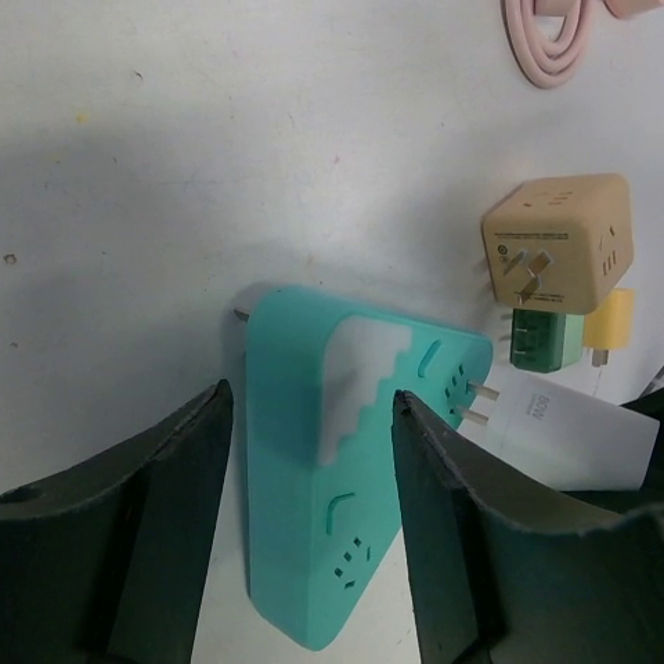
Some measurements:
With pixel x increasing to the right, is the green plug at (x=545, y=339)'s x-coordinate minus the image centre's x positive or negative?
Positive.
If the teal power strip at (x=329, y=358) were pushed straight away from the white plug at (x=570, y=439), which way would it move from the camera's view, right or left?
Left.
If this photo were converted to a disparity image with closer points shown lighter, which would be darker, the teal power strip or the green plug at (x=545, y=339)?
The green plug.
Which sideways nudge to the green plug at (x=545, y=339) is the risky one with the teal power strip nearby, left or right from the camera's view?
Left.
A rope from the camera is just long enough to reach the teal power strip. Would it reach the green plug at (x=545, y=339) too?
No.
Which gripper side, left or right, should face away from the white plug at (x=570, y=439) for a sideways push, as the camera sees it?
Left.
